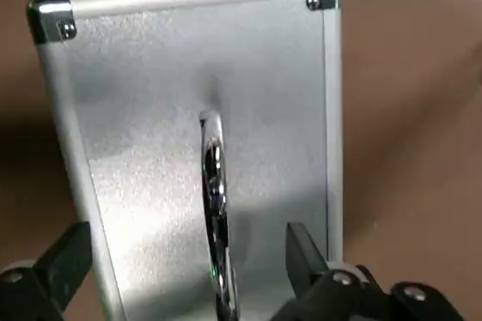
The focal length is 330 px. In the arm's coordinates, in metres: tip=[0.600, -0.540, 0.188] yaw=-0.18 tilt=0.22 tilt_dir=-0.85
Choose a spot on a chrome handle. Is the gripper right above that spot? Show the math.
Chrome handle: pixel (215, 204)
Where the gripper would land: (185, 197)
Gap right in the picture: about 0.012 m
Gap up in the picture: about 0.007 m, after correcting for the viewing angle (in raw pixels, the point is below the landing spot)
Picture right, in the arm's axes = (cos(yaw), sin(yaw)) = (cos(-0.18), sin(-0.18)) = (0.984, -0.179)
Picture up, in the arm's axes = (-sin(yaw), cos(yaw)) = (0.179, 0.984)
Move = gap right * picture right + gap up * picture up = 0.012 * (0.984, -0.179) + 0.007 * (0.179, 0.984) = (0.013, 0.005) m
Goal = tip + move = (0.600, -0.540) + (0.013, 0.005) = (0.613, -0.535) m
Length of the move = sqrt(0.013^2 + 0.005^2) = 0.014 m
Lined up (within 0.02 m)? 0.014 < 0.02, so yes
